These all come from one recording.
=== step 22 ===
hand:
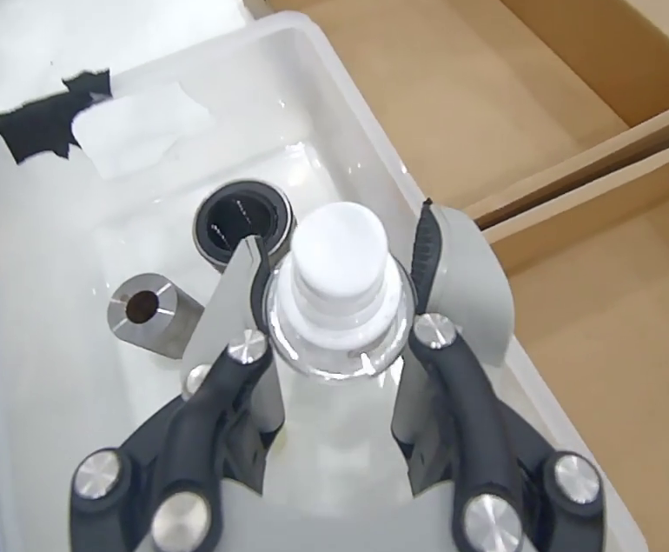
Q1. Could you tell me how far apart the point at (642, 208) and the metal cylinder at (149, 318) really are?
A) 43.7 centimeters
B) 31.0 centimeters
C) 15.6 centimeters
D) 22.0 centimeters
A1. B)

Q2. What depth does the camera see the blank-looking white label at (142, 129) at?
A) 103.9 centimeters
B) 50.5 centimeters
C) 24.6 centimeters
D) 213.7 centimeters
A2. C)

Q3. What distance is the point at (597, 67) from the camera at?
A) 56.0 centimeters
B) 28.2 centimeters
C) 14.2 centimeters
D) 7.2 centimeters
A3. B)

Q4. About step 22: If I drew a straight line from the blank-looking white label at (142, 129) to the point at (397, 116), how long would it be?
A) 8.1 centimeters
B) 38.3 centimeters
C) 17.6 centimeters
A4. C)

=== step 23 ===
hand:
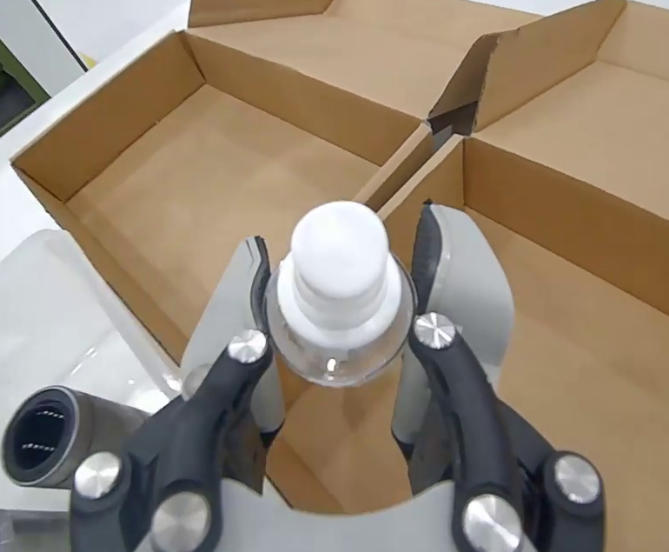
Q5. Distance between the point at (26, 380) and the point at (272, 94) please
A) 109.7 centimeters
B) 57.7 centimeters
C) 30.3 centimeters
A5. C)

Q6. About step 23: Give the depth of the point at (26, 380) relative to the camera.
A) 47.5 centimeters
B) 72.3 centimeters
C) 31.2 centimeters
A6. C)

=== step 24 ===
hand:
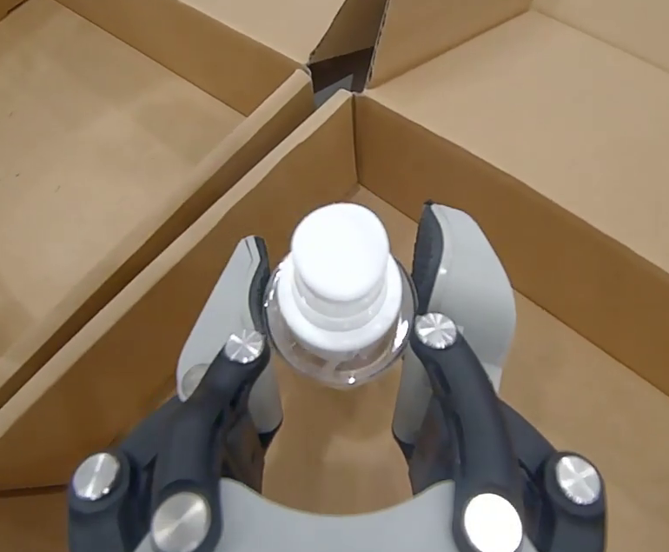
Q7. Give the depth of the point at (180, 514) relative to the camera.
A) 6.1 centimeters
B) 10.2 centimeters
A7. A)

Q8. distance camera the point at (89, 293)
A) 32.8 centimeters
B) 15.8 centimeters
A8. B)

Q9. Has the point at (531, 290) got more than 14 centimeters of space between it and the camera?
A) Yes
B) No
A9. A)

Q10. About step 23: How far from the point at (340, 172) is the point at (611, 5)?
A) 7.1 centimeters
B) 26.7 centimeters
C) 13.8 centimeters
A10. B)

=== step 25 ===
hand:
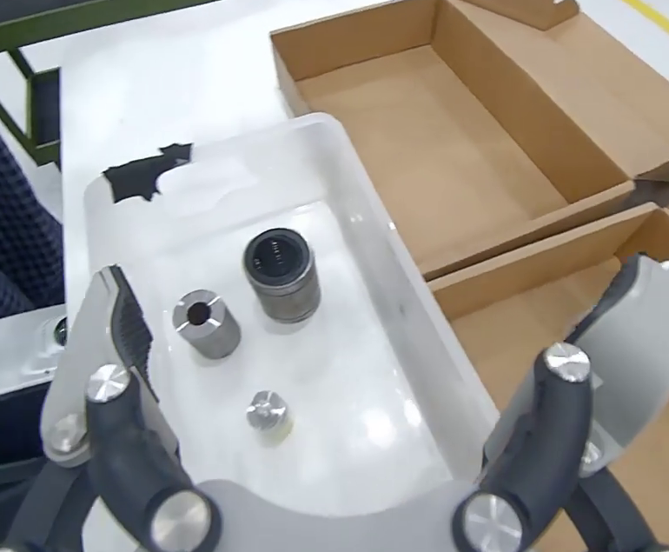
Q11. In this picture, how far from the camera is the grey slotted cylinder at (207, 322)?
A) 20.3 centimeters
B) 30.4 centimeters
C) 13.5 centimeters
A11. B)

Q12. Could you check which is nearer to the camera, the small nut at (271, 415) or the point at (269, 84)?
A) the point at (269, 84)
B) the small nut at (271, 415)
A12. B)

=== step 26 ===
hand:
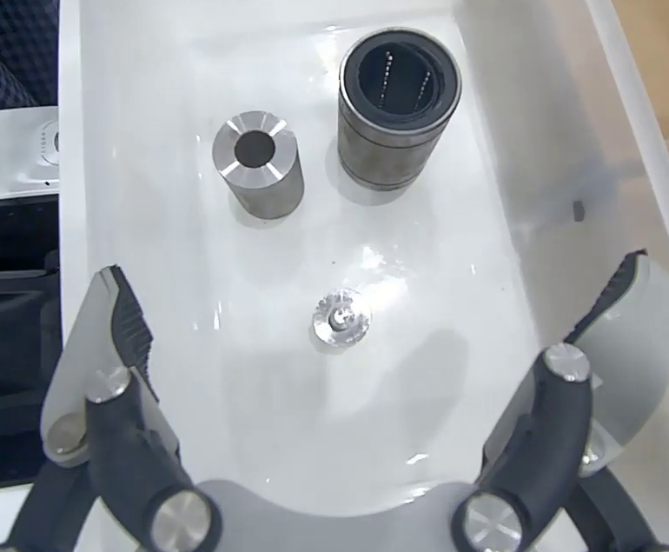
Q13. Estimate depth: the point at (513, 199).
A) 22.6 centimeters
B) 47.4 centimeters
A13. A)

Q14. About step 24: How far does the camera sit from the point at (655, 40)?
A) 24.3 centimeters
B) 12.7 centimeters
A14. A)

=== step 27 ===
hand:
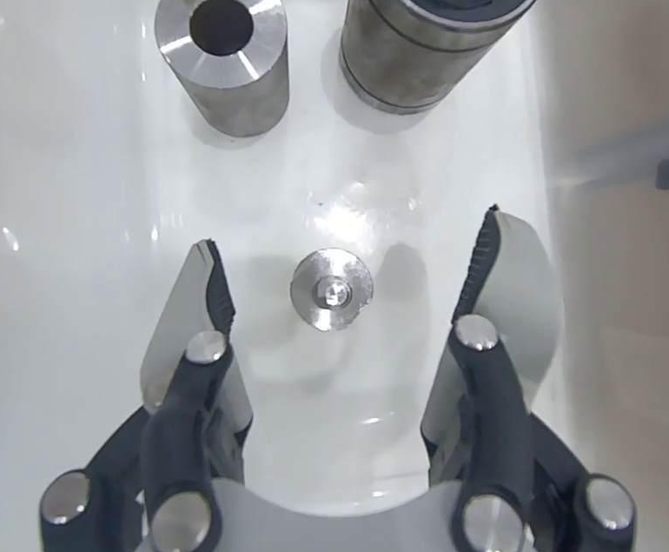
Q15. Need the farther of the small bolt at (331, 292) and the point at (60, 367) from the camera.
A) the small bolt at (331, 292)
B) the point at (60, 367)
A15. B)

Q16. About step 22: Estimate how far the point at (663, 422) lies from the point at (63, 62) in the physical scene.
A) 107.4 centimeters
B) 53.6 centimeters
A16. B)

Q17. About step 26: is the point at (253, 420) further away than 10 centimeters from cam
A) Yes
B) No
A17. A)

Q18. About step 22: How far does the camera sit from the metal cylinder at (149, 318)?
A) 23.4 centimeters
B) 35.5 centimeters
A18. A)

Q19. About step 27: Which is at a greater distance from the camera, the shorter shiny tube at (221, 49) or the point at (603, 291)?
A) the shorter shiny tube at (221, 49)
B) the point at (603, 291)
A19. B)

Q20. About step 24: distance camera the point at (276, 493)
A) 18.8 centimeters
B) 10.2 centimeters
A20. A)

